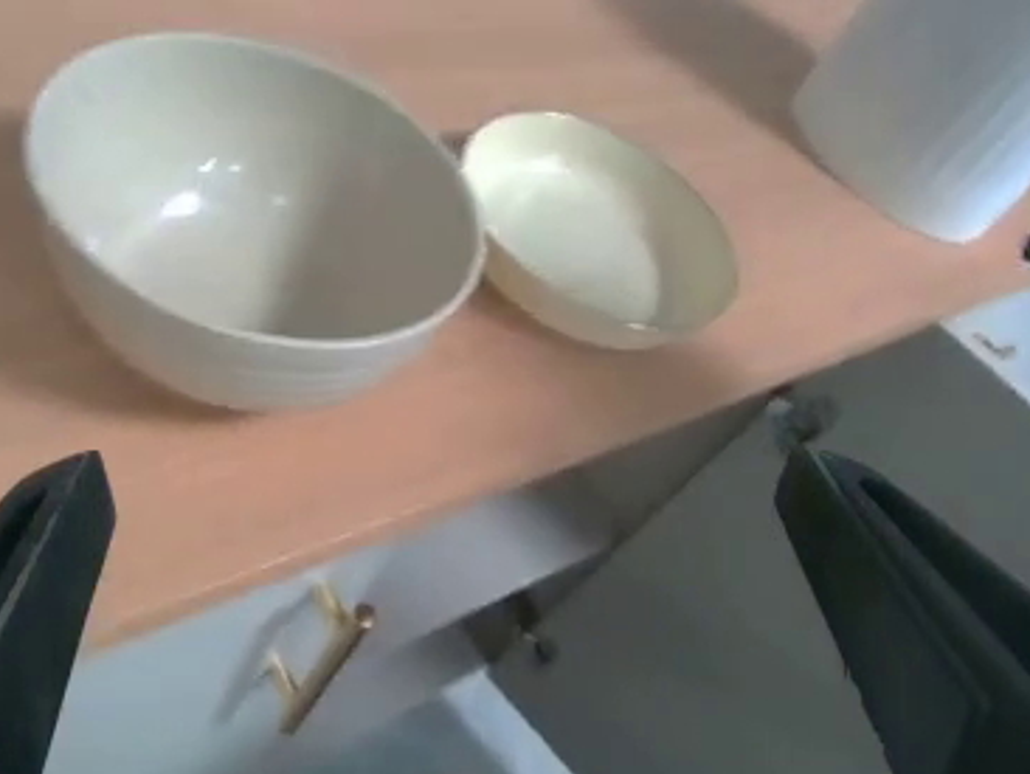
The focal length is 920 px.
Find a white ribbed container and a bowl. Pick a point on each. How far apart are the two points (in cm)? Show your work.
White ribbed container: at (975, 102), depth ~ 49.9 cm
Bowl: at (251, 209), depth ~ 34.9 cm
Difference in the image plane ~ 39.0 cm
Depth difference = 49.9 - 34.9 = 15.0 cm
Distance = sqrt(difference in the image plane**2 + depth difference**2) = sqrt(39.0**2 + 15.0**2) = 41.8 cm
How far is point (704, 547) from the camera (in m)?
0.746
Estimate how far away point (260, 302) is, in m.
0.346
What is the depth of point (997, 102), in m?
0.495
